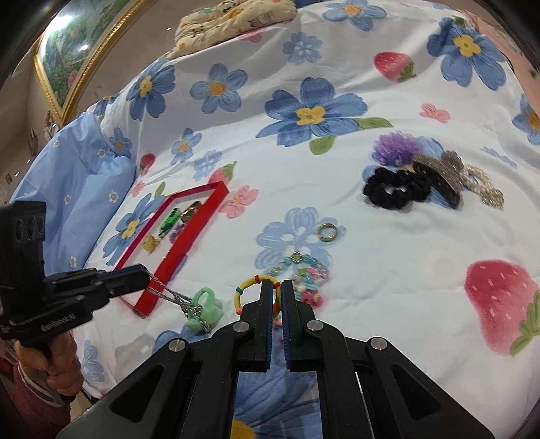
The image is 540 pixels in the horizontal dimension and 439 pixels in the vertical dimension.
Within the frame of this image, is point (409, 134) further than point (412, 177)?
Yes

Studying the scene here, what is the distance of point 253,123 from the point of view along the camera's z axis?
538 millimetres

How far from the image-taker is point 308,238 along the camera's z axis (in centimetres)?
24.3

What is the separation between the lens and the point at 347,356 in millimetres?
61

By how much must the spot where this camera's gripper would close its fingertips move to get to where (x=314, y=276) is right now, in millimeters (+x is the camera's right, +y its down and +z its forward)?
(39, 8, 74)

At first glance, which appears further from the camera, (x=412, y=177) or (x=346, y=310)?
(x=412, y=177)

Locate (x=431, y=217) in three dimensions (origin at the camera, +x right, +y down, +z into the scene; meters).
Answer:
(0.175, -0.016, 0.183)

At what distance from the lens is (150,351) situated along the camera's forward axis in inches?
7.85

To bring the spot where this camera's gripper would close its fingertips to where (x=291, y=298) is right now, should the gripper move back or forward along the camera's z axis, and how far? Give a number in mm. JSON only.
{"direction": "back", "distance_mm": 27}

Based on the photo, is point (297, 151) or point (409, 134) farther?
point (297, 151)

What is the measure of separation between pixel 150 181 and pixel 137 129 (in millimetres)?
236

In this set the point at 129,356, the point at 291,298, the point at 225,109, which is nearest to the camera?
the point at 291,298

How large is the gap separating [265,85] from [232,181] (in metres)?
0.32

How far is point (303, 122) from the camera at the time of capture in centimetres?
46.3

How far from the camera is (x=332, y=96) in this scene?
45.3 cm

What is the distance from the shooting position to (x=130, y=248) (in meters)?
0.41

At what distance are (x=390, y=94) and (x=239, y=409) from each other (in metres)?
0.64

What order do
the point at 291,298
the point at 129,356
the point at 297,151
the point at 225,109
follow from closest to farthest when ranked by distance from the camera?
the point at 291,298 → the point at 129,356 → the point at 297,151 → the point at 225,109

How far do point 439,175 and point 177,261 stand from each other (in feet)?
1.30

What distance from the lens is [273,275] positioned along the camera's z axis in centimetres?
22.7

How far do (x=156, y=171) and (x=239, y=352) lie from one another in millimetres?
787

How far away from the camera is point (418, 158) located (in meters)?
0.22

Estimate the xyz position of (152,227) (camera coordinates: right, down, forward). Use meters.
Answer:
(-0.307, -0.012, 0.458)

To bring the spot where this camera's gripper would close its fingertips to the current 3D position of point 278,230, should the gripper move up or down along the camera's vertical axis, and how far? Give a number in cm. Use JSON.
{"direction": "up", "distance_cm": 3.9}

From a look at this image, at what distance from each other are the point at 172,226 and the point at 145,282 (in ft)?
0.98

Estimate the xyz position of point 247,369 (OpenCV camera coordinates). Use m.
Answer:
(-0.010, 0.052, 0.067)

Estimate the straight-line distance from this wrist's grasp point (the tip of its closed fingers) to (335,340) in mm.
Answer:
63
